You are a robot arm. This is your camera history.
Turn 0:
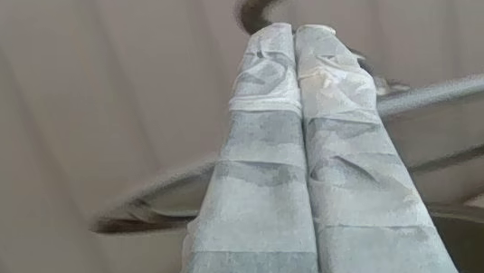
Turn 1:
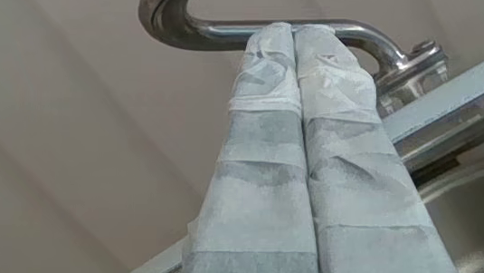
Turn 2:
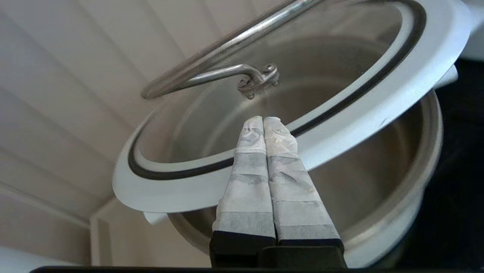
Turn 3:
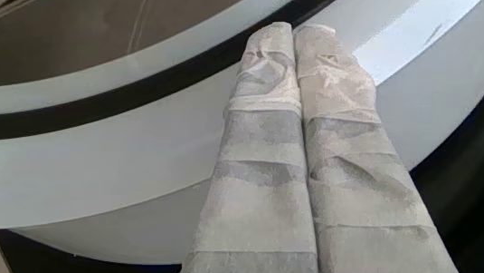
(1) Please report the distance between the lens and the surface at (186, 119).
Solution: Roughly 5.1 inches.
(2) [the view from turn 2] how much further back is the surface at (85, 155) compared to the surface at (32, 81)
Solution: It's 3.5 inches deeper.
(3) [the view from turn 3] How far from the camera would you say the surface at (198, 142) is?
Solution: About 5.0 inches.
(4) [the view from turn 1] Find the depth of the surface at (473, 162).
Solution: Looks like 15.9 inches.
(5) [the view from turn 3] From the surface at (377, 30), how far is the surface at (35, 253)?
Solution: It's about 8.3 inches.
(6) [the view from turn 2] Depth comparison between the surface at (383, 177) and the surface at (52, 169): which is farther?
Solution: The surface at (52, 169), I'd say.
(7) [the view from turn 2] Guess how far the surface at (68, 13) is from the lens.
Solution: Depth: 12.8 inches.
